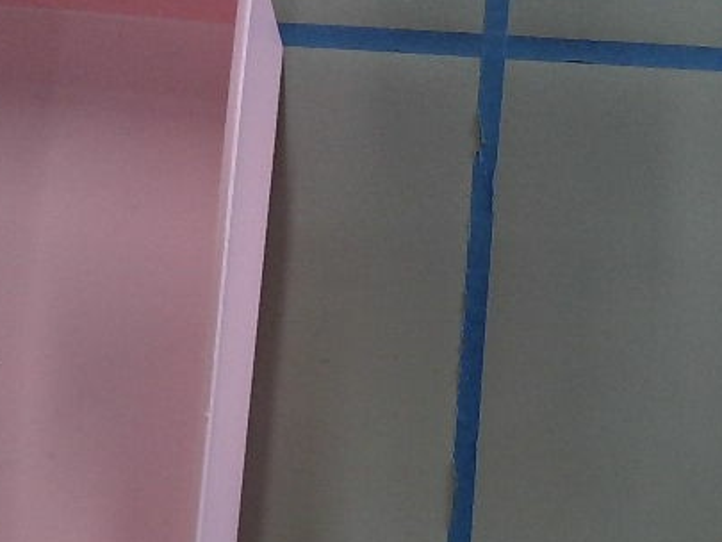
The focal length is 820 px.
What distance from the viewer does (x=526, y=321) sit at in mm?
351

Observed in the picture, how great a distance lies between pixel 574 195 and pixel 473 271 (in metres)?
0.06

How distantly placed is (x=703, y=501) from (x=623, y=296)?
0.309 ft

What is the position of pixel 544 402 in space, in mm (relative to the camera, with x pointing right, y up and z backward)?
(79, -56, -349)

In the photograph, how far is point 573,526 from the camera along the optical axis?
346mm

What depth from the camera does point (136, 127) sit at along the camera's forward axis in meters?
0.36

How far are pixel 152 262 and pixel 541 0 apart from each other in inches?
7.94

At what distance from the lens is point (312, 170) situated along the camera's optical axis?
1.180 feet

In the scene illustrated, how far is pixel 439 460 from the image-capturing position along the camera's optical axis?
13.82 inches

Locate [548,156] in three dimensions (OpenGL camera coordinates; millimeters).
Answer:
(81, 49, -353)

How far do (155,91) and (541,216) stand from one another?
0.17 metres

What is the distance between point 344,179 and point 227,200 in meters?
0.11

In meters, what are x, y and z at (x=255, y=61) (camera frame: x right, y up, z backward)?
(-0.036, 0.071, -0.287)

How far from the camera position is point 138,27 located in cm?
36.5

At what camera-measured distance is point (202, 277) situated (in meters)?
0.36

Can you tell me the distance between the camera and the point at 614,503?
345 millimetres

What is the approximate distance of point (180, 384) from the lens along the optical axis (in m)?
0.36
